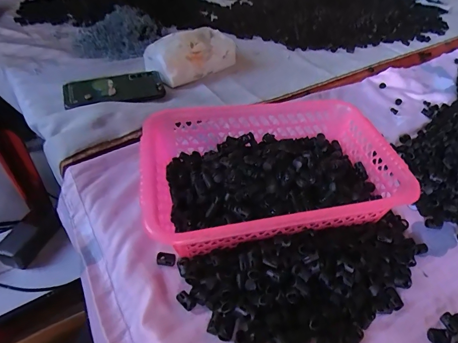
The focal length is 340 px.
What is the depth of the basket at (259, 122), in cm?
43.7
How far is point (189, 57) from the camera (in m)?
0.637
